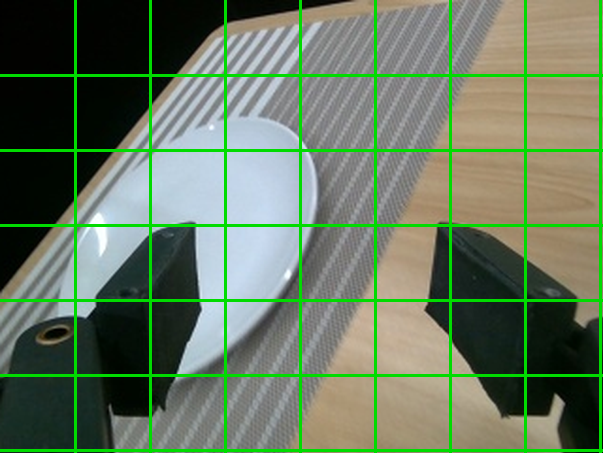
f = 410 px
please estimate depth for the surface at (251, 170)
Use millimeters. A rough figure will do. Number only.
280
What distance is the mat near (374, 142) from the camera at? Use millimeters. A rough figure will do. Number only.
253
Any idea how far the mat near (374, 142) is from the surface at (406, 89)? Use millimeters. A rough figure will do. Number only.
45
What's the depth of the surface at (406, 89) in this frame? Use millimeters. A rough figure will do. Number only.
266
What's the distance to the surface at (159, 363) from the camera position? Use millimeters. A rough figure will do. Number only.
74
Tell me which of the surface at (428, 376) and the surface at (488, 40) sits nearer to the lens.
surface at (428, 376)
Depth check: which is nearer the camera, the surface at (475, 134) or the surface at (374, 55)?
surface at (475, 134)
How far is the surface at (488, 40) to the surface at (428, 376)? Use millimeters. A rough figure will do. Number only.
208
